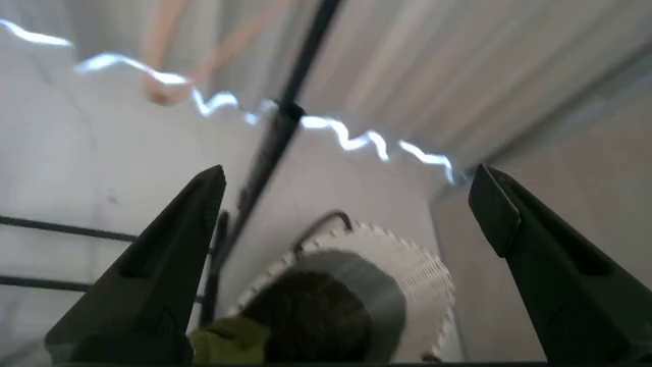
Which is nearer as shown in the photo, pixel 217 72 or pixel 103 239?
pixel 103 239

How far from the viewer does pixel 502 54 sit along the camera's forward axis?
42.96 inches

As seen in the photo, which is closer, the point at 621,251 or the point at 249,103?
the point at 621,251

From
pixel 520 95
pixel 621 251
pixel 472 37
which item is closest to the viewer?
pixel 621 251

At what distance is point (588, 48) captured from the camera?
1.066m

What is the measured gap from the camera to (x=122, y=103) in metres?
1.115

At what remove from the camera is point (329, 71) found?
118.2 cm

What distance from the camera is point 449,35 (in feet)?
3.400

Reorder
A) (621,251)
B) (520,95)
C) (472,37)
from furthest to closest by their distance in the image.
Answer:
(520,95)
(472,37)
(621,251)

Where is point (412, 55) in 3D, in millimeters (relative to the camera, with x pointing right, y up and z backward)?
(295, 425, -1093)

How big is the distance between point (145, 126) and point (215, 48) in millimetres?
359

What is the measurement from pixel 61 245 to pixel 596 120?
1544 millimetres

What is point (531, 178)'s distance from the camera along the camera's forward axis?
3.680 feet

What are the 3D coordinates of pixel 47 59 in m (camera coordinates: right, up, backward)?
(-0.921, 0.412, -1.082)

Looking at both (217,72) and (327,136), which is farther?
(327,136)

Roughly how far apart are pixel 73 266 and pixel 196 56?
761mm

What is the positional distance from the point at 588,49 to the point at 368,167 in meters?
0.855

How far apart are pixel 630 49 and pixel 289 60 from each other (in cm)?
112.8

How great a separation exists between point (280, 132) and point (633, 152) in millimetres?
995

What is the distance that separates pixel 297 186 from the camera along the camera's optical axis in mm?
1241

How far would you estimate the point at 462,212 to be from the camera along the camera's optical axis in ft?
4.369

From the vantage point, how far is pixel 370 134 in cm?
145.3

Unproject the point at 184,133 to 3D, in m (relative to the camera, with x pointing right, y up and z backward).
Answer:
(-0.489, 0.177, -1.158)
